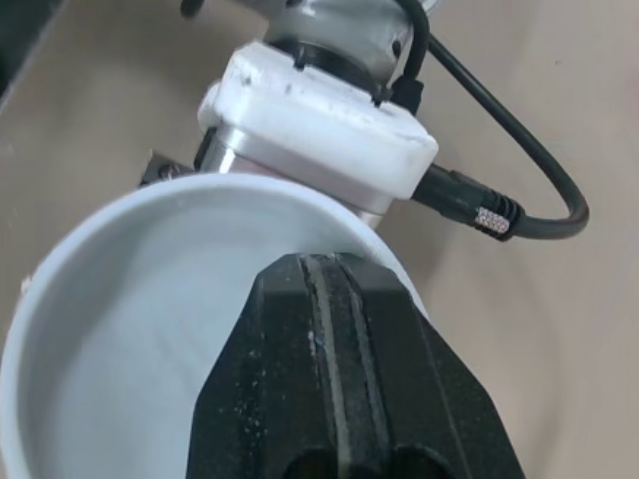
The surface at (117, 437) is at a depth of 9.1 centimetres.
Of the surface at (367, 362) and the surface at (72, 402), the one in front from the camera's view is the surface at (367, 362).
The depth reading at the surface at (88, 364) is 9.3 centimetres.
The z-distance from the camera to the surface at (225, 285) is 10.2 centimetres.
